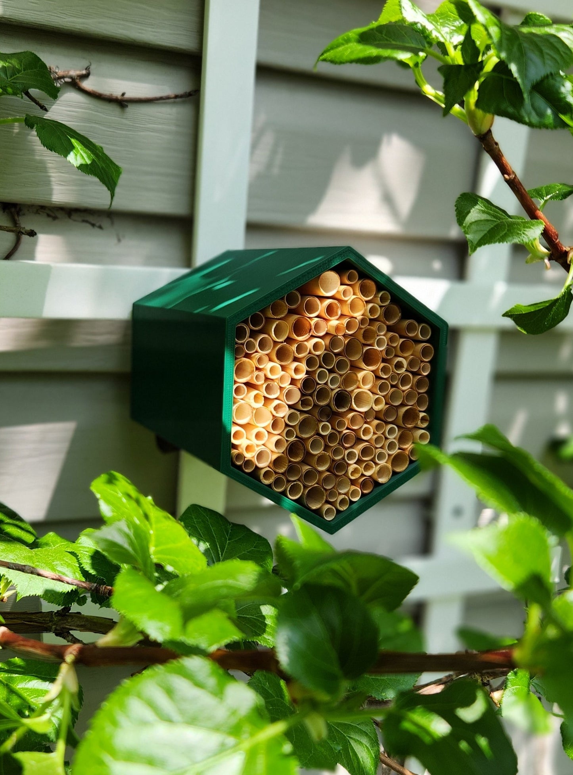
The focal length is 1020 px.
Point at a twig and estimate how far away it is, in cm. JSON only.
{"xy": [110, 97], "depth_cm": 77.5}
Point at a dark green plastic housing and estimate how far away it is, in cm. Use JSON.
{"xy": [208, 356], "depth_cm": 66.8}
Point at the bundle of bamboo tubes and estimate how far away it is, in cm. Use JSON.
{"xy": [330, 392], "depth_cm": 69.7}
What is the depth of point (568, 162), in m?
1.006
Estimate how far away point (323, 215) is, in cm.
88.7
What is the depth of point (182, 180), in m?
0.821
